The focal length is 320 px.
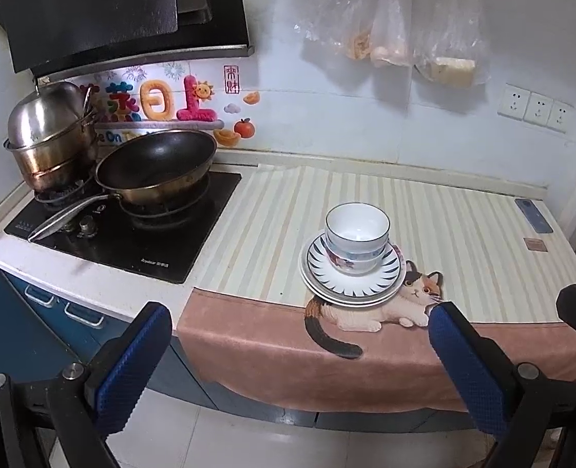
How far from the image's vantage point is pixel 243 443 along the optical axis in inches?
39.41

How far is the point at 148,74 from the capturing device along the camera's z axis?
784 mm

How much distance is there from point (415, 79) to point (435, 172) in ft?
0.938

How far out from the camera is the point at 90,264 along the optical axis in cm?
63.0

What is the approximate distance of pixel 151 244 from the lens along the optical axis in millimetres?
678

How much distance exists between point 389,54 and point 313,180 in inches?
16.03

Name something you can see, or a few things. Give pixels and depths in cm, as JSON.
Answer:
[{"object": "gas stove", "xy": [126, 237], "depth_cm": 69.2}, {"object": "black wok", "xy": [157, 166], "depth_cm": 78.9}, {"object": "steel pot", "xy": [50, 134], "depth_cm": 63.3}, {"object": "striped cat-print counter cloth", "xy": [475, 264], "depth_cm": 62.8}, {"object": "phone", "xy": [533, 215], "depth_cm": 74.4}]

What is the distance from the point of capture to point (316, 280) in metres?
0.550

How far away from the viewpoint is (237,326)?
0.534 metres

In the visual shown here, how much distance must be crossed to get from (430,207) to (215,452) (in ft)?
3.726

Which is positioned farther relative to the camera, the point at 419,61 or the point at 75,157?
the point at 75,157

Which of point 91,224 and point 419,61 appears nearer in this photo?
point 419,61

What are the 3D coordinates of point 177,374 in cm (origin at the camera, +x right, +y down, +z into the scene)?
(-31.0, 39.9, 78.5)

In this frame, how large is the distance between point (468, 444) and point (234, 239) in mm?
1214

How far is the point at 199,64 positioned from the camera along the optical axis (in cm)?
74.9

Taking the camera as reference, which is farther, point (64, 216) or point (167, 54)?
point (167, 54)

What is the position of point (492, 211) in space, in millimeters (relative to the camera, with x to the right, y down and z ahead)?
(586, -54, 764)

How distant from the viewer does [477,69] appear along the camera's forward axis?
1.811 ft
